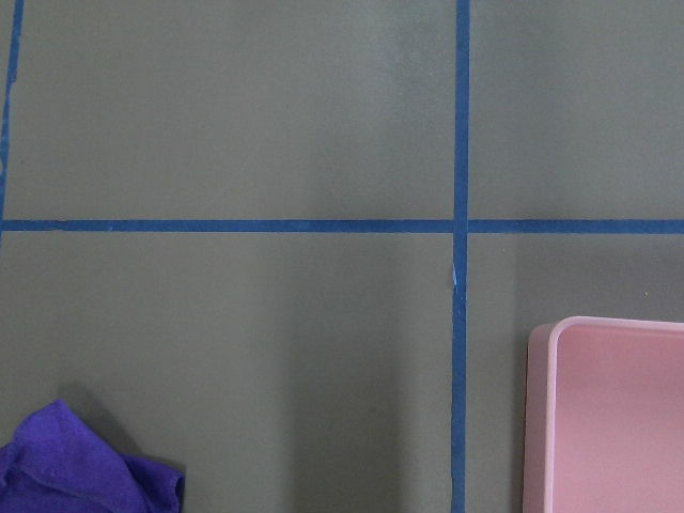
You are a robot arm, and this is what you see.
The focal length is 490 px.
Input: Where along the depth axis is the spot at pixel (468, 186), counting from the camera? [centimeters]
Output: 37.0 cm from the camera.
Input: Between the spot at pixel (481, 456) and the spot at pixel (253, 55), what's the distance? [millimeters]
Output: roughly 359 mm
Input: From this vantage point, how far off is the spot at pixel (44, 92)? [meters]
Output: 0.441 m, roughly.
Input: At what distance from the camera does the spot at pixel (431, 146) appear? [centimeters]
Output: Around 37.7 cm.
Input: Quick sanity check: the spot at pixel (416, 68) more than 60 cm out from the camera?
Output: No.
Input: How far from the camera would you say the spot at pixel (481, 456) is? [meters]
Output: Maybe 0.353 m.
